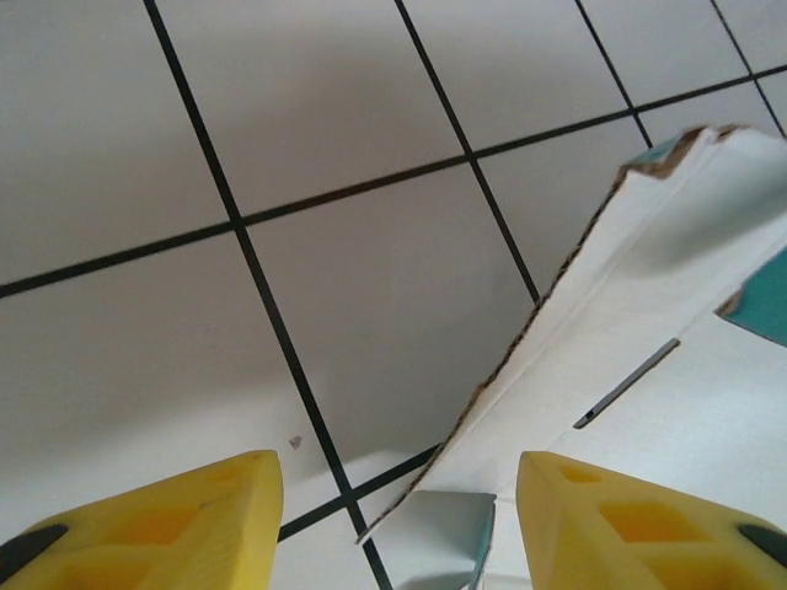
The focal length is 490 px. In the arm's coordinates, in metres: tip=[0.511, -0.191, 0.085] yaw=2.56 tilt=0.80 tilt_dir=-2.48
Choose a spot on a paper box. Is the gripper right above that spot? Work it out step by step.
Paper box: pixel (679, 406)
Where the gripper would land: (328, 460)
Gap right in the image ≈ 0.149 m
Gap up in the image ≈ 0.020 m
Image right, in the arm's axes = (cos(yaw), sin(yaw)) = (cos(2.56), sin(2.56)) = (-0.836, 0.549)
Image up, in the arm's axes = (-sin(yaw), cos(yaw)) = (-0.549, -0.836)
Move = gap right * image right + gap up * image up = 0.149 * (-0.836, 0.549) + 0.020 * (-0.549, -0.836) = (-0.136, 0.065) m
Goal = tip + move = (0.511, -0.191) + (-0.136, 0.065) = (0.375, -0.126) m
Length of the move = sqrt((-0.136)^2 + 0.065^2) = 0.151 m
Lined up (within 0.02 m)? 0.151 >= 0.02, so no
